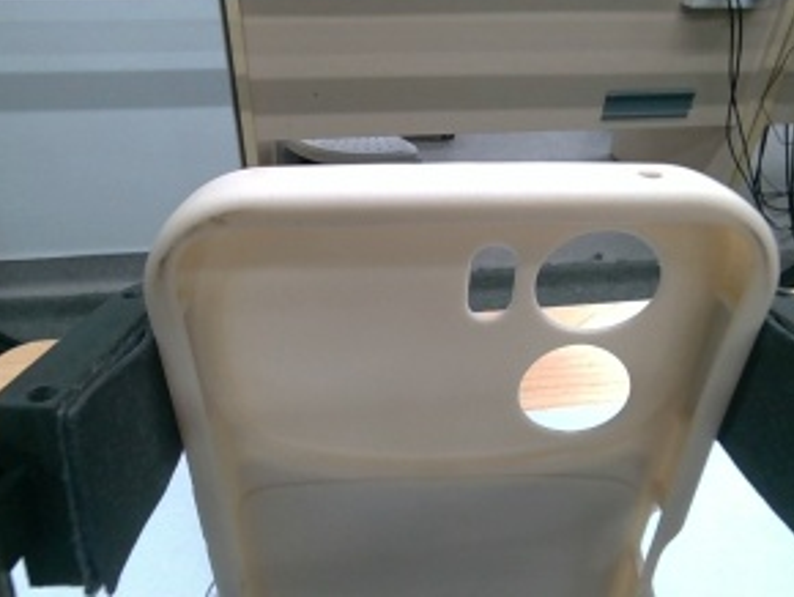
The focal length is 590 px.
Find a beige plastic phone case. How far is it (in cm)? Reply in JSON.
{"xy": [384, 483], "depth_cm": 9.4}
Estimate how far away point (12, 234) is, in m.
1.312
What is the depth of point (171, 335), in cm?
7.4
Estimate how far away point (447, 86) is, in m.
1.283
